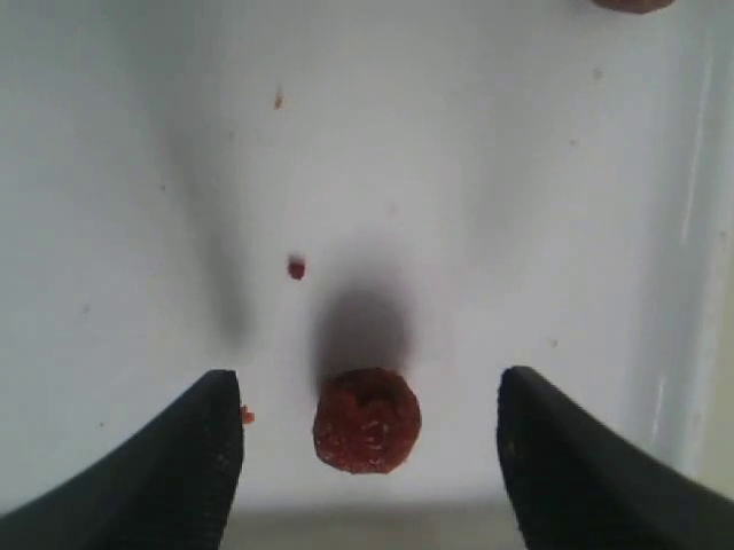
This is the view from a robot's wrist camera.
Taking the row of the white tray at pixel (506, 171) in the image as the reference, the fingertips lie below it.
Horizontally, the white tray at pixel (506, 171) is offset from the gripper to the right.
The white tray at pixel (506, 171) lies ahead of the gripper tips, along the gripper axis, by 3.7 cm.
